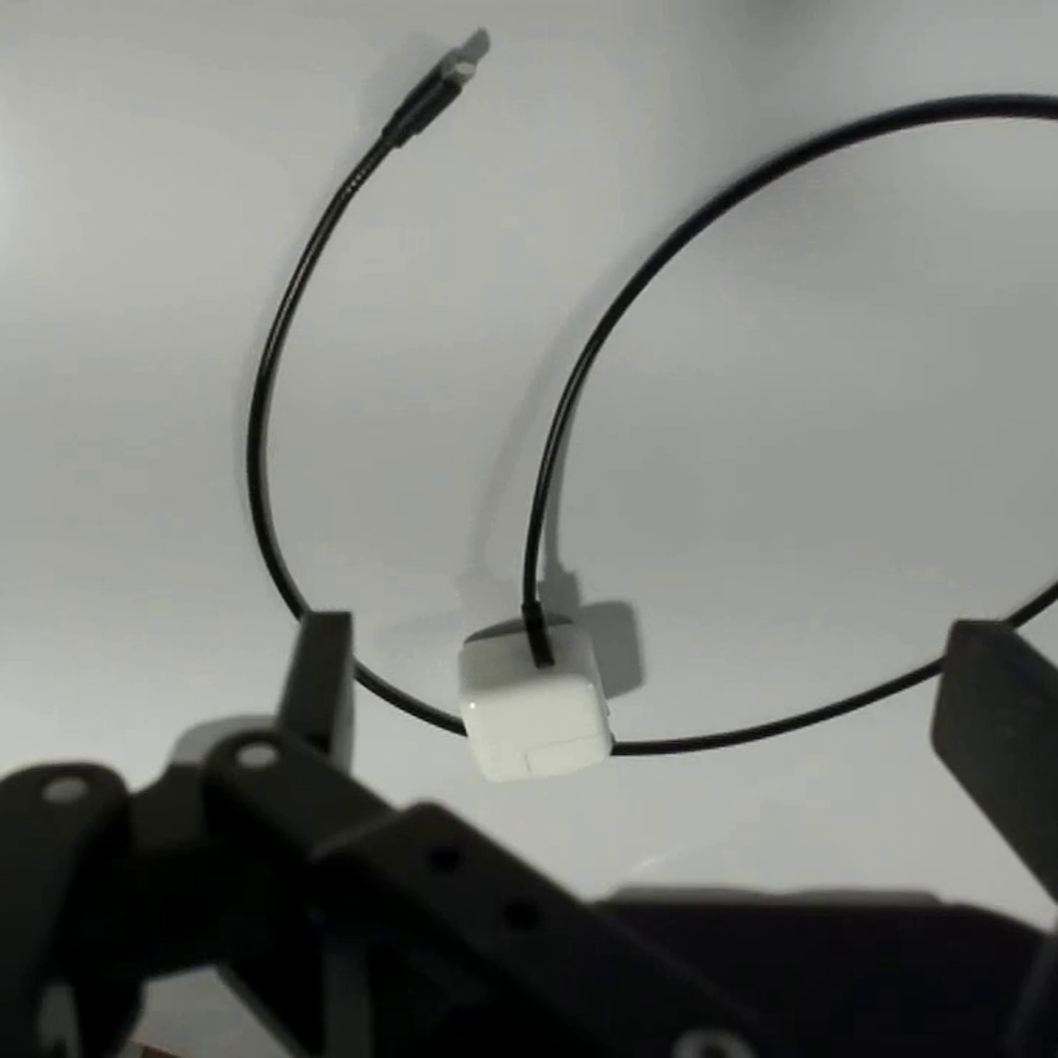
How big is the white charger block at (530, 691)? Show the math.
Real size ≈ 5.2 cm
Edge pixels: (519, 622), (545, 776)
Size in the image = √((545 − 519)² + (776 − 622)²) = 156 px
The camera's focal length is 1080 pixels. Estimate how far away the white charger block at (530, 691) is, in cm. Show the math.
Distance = focal length × real size ÷ size in the image = 1080 × 5.2 ÷ 156 = 36.0 cm
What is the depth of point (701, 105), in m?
0.251
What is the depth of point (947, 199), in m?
0.268
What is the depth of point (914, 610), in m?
0.359
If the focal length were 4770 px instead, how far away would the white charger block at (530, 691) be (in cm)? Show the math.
Distance = focal length × real size ÷ size in the image = 4770 × 5.2 ÷ 156 = 159.0 cm
